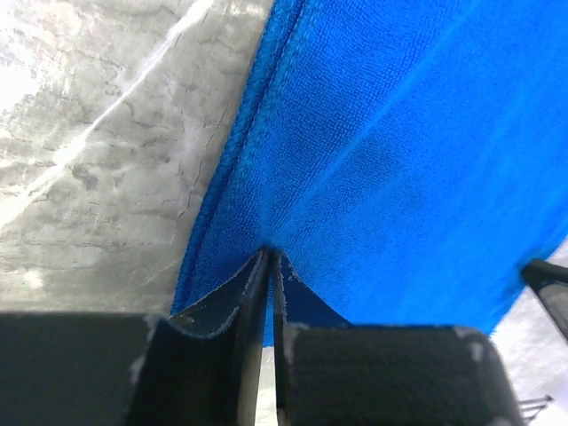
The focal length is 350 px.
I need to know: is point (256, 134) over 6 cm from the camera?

Yes

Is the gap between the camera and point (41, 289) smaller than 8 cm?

No

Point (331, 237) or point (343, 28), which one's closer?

Point (343, 28)

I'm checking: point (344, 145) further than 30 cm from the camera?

No

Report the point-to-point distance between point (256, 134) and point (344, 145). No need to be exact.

4 cm

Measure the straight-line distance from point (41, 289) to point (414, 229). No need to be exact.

17 cm

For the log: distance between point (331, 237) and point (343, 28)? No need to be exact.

9 cm

